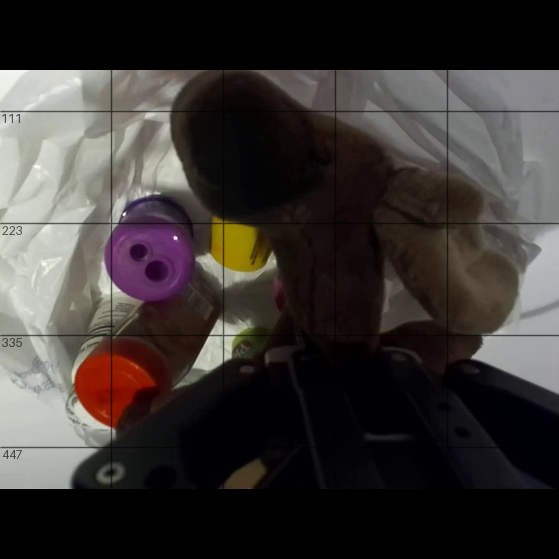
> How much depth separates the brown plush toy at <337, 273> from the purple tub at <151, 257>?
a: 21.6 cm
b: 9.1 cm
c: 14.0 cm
b
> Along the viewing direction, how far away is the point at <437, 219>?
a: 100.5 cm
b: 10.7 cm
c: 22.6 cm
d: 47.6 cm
b
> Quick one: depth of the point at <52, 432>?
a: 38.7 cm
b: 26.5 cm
a
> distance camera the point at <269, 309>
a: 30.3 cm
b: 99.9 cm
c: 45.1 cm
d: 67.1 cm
a
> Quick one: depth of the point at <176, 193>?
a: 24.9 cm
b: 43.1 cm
a
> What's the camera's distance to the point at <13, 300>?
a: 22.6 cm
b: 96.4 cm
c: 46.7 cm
a
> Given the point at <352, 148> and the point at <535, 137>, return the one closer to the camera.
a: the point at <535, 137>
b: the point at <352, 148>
b
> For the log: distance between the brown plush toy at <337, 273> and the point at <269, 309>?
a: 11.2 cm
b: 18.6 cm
b
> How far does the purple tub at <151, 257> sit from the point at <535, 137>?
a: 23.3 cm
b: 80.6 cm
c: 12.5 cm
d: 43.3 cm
a
